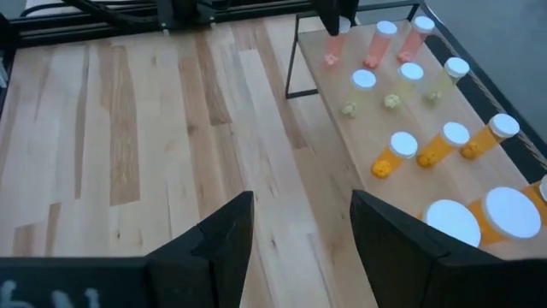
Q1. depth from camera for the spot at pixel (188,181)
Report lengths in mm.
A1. 459 mm.

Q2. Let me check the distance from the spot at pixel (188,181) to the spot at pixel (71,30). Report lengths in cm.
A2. 45.9 cm.

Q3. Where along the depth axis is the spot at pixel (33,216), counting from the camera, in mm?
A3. 418 mm.

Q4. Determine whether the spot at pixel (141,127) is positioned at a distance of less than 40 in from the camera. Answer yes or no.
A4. Yes.

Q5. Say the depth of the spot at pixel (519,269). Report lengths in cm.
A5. 4.0 cm.

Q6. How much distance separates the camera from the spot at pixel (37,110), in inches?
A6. 20.0 in.

